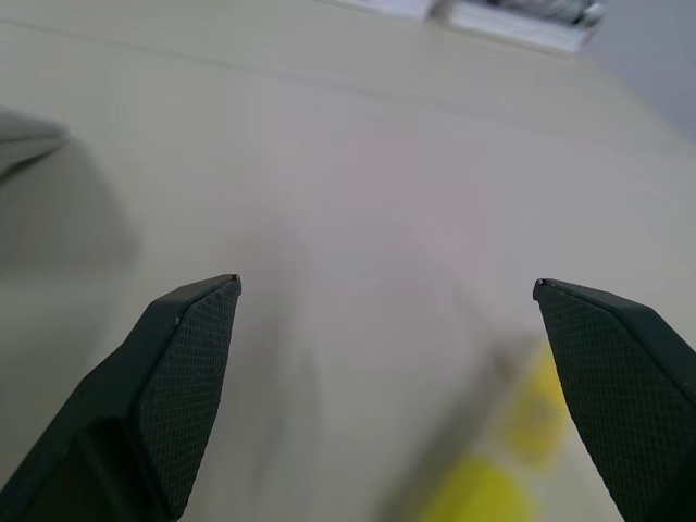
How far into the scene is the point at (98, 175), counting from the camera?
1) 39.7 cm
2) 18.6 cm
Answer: 2)
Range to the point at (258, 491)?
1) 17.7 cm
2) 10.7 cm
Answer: 2)
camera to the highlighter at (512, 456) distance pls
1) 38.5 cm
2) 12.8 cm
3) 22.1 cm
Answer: 2)
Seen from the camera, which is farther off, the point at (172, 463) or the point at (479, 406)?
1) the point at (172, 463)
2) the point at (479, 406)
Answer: 2)
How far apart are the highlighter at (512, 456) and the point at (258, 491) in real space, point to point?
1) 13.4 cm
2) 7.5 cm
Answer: 2)
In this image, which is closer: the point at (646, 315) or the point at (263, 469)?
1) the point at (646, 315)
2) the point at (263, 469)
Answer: 1)
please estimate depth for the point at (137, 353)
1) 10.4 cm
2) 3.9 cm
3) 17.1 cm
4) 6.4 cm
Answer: 4)
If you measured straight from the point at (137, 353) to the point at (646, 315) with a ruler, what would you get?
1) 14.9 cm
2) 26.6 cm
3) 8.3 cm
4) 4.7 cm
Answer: 3)
